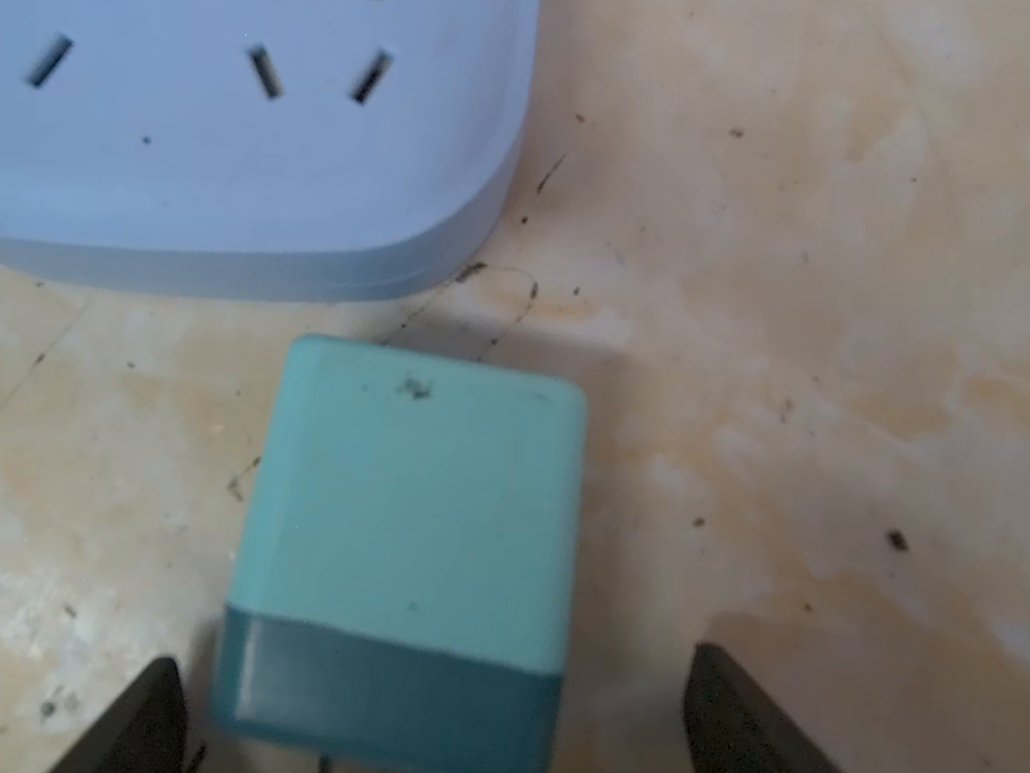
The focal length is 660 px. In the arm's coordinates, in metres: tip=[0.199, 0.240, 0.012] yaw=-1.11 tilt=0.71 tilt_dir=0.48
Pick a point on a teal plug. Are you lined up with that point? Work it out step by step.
Teal plug: pixel (410, 523)
Spot straight below the gripper: (423, 702)
Error right in the image ≈ -0.002 m
Error up in the image ≈ 0.023 m
Image right, in the arm's axes = (cos(yaw), sin(yaw)) = (cos(-1.11), sin(-1.11)) = (0.445, -0.896)
Image up, in the arm's axes = (-sin(yaw), cos(yaw)) = (0.896, 0.445)
Move = error right × image right + error up × image up = -0.002 × (0.445, -0.896) + 0.023 × (0.896, 0.445) = (0.020, 0.012) m
Target = tip + move = (0.199, 0.240) + (0.020, 0.012) = (0.219, 0.252) m
Length of the move = √(0.020² + 0.012²) = 0.023 m
Lined up (within 0.02 m)? 0.023 ≥ 0.02, so no
